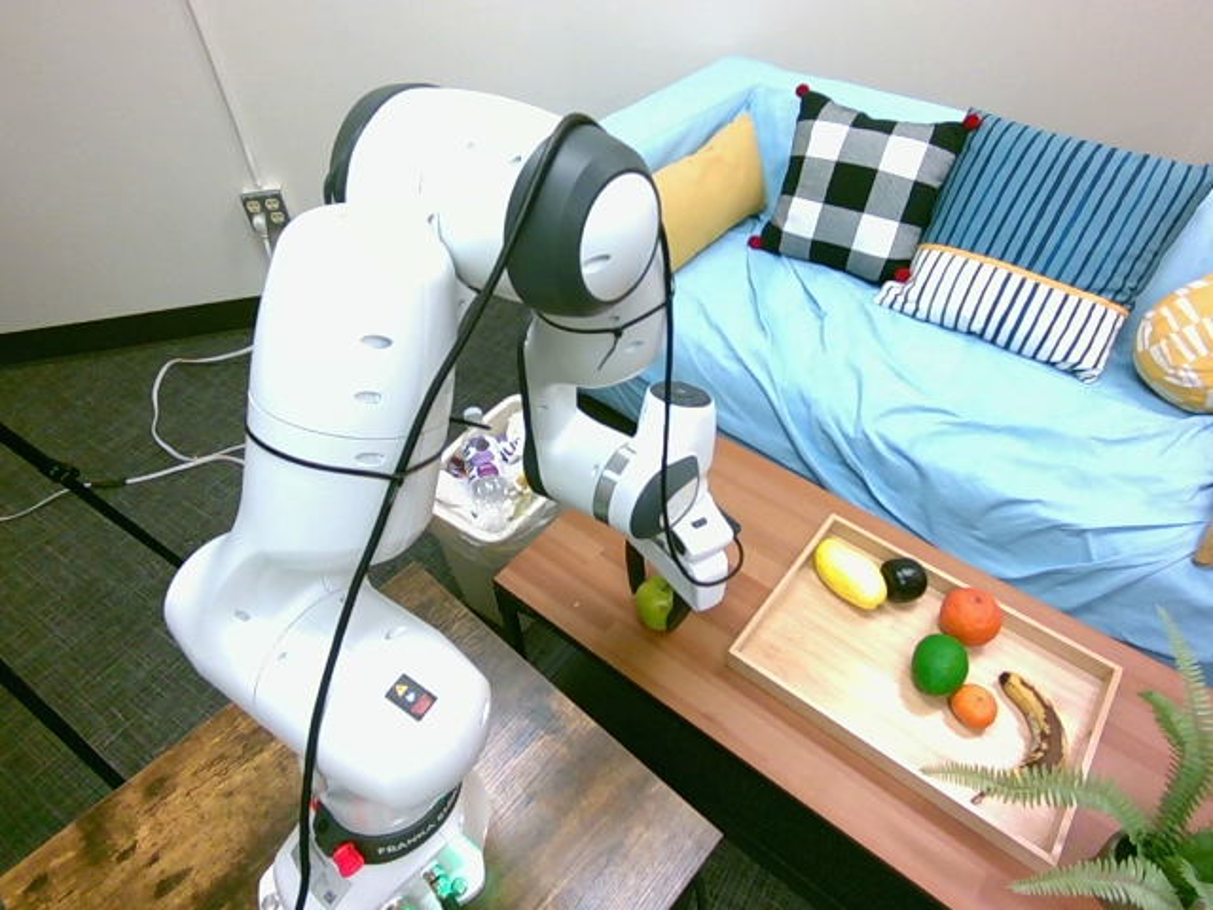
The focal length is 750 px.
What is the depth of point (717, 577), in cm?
86.5
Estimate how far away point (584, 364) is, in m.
0.60
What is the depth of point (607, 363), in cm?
58.5
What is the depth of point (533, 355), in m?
0.66
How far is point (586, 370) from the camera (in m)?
0.60
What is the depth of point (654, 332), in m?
0.57
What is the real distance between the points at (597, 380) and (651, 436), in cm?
17.4
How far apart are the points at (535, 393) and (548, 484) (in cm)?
12.3
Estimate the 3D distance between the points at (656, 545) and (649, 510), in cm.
19.0
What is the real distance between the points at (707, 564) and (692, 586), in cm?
4.0
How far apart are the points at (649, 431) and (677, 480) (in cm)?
6.1
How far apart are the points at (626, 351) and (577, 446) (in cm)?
21.9
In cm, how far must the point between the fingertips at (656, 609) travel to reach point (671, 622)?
5.3
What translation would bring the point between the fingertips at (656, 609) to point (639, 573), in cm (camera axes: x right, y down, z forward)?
-2.3, -4.8, 0.4
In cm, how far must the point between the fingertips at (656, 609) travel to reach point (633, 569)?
6.2
